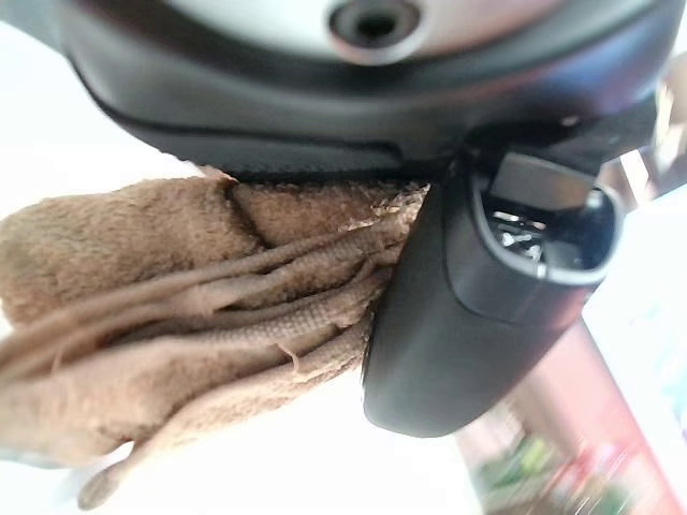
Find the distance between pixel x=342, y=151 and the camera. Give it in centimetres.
6.5
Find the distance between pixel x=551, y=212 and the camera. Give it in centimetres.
6.2
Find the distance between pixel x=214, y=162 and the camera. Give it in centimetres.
6.9
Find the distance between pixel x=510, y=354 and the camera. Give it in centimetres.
6.9
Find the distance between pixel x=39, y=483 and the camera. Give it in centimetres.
12.1
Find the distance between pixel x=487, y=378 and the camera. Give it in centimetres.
7.5
